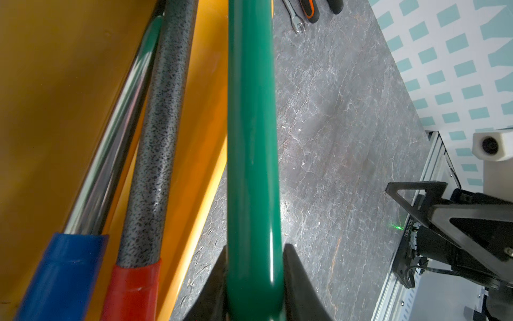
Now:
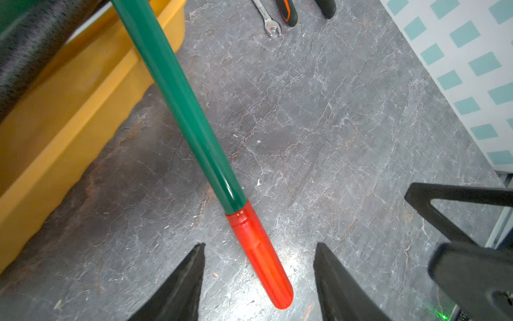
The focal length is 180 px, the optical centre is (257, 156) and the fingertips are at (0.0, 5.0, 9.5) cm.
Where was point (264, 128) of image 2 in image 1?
[301, 118]
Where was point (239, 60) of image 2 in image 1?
[277, 57]
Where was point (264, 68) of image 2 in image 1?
[295, 64]
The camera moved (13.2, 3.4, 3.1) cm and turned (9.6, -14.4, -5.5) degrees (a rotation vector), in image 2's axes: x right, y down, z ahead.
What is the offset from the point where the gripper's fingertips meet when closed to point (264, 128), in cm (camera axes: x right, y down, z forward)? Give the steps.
In image 1: (301, 118)
Lens distortion: small
Corrected for the turn = (301, 118) rotated by (-9.6, 14.4, 5.5) degrees = (354, 154)
Parallax in x = 354 - 264 = 90 px
Pixels from centre = 354 - 257 = 97 px
Depth = (focal length × move right - pixels from centre × move ahead) / parallax = (180 × 13.2 - 97 × 3.1) / 90 = (2376 - 300.7) / 90 = 2075.3 / 90 = 23.1 cm
Right of the camera ≈ 0.9 cm
Down from the camera ≈ -3.4 cm
From the fingertips = (right, down, depth) - fingertips = (0.9, -3.4, 23.1) - (0.0, 5.0, 9.5) = (0.9, -8.4, 13.6) cm
If I closed now, would that point be between the fingertips? no
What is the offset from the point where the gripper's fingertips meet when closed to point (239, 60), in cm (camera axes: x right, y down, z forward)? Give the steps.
In image 1: (277, 57)
Lens distortion: small
Corrected for the turn = (277, 57) rotated by (-9.6, 14.4, 5.5) degrees = (330, 93)
Parallax in x = 330 - 239 = 91 px
Pixels from centre = 330 - 257 = 73 px
Depth = (focal length × move right - pixels from centre × move ahead) / parallax = (180 × 13.2 - 73 × 3.1) / 91 = (2376 - 226.3) / 91 = 2149.7 / 91 = 23.6 cm
Right of the camera ≈ -2.4 cm
Down from the camera ≈ -11.9 cm
From the fingertips = (right, down, depth) - fingertips = (-2.4, -11.9, 23.6) - (0.0, 5.0, 9.5) = (-2.4, -16.9, 14.1) cm
If I closed now, would that point be between the fingertips? no
